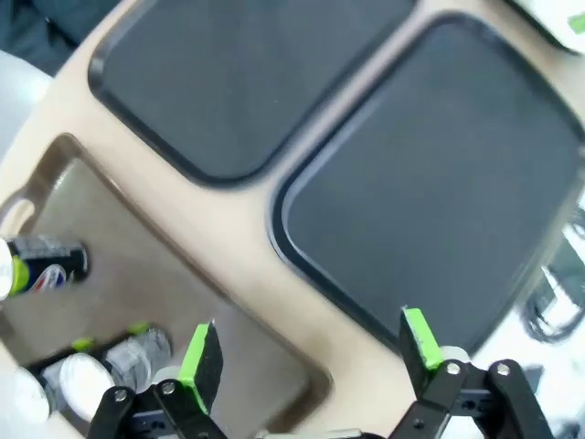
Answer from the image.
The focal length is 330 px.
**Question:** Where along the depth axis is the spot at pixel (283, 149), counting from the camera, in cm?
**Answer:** 29.6 cm

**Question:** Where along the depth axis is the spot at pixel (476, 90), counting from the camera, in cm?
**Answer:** 28.8 cm

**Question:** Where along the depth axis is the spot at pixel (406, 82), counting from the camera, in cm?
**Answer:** 29.1 cm

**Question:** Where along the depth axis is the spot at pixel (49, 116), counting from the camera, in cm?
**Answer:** 31.0 cm

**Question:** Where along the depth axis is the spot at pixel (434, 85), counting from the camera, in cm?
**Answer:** 29.0 cm

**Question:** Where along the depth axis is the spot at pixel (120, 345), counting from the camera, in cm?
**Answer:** 23.7 cm

